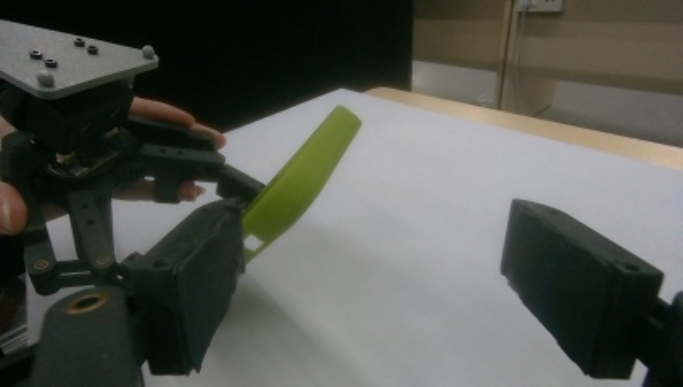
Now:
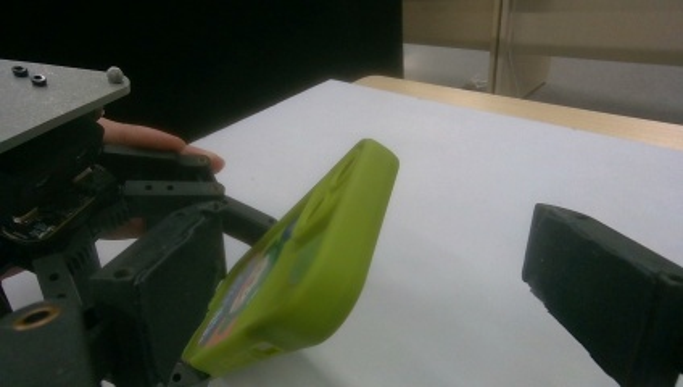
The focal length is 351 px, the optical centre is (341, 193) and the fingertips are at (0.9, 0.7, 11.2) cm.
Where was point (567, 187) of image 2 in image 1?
[557, 194]
